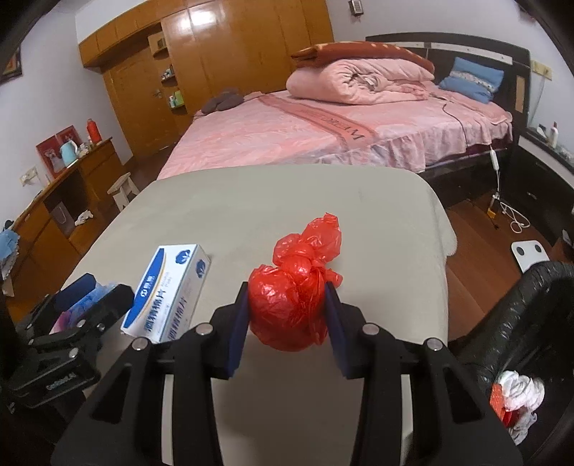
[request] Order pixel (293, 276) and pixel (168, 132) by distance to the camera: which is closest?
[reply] Pixel (293, 276).
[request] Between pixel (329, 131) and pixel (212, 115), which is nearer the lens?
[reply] Pixel (329, 131).
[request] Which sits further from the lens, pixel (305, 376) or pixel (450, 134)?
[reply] Pixel (450, 134).
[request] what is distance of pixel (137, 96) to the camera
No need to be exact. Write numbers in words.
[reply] Two hundred thirty-four centimetres.
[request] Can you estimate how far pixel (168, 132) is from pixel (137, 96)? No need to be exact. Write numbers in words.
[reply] Ninety centimetres.
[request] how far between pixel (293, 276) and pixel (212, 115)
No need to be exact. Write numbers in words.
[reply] One hundred fifty-six centimetres.
